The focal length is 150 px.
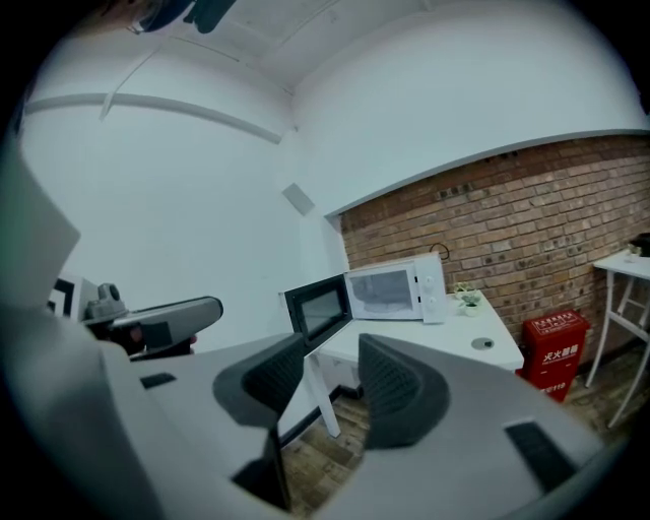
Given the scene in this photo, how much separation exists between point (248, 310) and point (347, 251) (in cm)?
79.3

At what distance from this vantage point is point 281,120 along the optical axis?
3.596ft

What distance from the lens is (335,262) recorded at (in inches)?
42.35

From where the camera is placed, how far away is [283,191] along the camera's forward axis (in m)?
1.01

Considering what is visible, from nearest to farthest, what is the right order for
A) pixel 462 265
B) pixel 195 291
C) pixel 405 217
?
1. pixel 195 291
2. pixel 462 265
3. pixel 405 217

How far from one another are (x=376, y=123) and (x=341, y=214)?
0.69 metres

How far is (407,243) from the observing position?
876 millimetres

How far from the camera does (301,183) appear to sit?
1.00 meters

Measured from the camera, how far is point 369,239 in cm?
104.6

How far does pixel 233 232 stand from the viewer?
735 mm

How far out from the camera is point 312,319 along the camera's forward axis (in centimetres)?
54.8

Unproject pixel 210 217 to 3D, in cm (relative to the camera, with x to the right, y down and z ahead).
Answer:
(-59.8, -20.7, 65.6)

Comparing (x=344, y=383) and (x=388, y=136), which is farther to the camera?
(x=344, y=383)

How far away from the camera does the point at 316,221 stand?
1046 millimetres

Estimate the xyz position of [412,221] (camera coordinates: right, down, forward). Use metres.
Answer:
(0.513, -0.220, 0.843)

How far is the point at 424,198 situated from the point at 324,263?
74.6cm

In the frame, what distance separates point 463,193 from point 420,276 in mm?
608

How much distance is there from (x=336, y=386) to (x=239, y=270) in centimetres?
116.5

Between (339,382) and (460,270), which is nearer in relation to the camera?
(460,270)

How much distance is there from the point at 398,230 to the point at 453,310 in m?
0.56

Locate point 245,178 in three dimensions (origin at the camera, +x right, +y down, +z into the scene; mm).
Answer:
(-526, -511, 841)

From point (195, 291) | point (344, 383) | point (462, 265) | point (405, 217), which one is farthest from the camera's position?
point (344, 383)

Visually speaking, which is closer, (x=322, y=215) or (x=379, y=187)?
(x=379, y=187)
